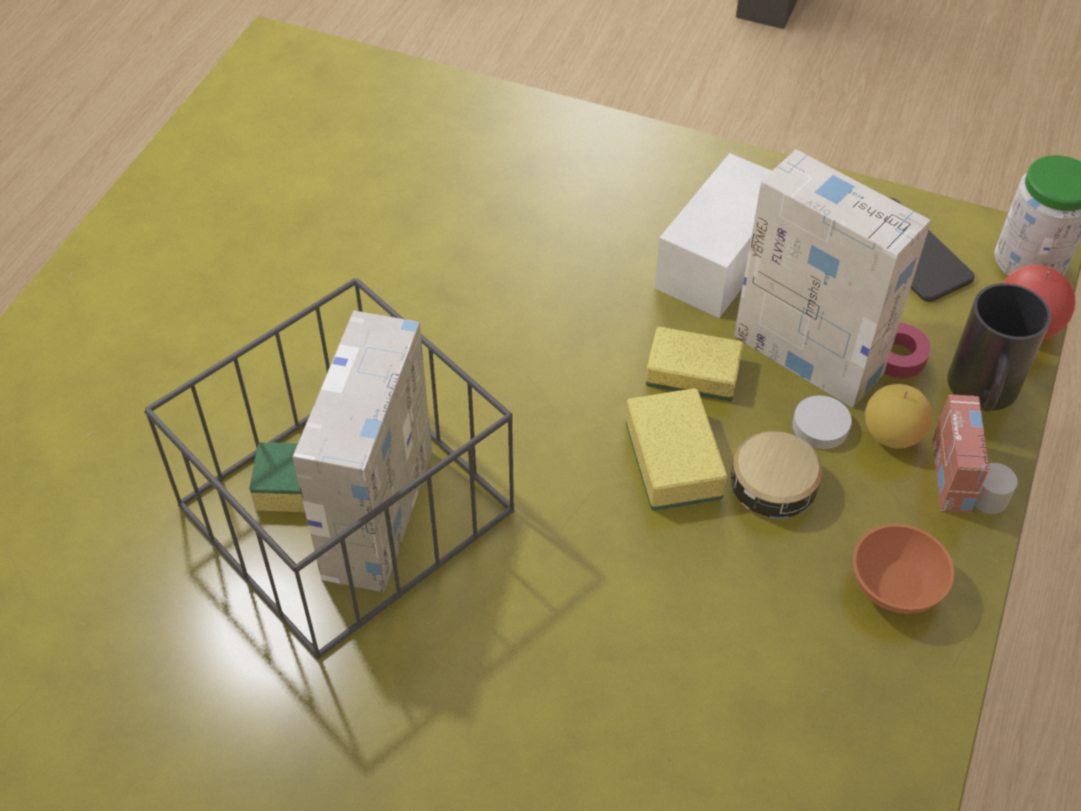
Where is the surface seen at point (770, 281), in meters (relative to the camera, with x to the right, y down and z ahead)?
(0.229, -0.123, 1.392)

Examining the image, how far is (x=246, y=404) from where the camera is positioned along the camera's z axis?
1324 millimetres

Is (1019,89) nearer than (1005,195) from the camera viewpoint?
No

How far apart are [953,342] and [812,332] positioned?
0.618ft

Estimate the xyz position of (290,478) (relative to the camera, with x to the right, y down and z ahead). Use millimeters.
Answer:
(-237, 70, 1327)

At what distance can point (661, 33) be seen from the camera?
2.90m

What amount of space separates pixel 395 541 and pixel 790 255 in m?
0.47

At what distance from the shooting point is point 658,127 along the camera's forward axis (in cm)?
169.4

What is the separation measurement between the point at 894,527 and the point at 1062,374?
118.7 centimetres

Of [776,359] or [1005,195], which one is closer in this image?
[776,359]

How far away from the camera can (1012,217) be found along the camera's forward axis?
4.916ft

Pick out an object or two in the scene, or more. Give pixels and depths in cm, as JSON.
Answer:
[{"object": "sponge", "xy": [675, 450], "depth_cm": 134.8}, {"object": "box", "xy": [712, 239], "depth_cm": 146.7}]

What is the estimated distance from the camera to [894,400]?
1362mm

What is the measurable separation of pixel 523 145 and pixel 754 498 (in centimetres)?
57.3

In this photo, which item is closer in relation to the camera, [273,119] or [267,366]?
[267,366]

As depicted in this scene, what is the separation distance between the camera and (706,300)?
1.50 metres

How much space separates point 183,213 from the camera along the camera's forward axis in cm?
160.0

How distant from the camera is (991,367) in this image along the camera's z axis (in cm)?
137.8
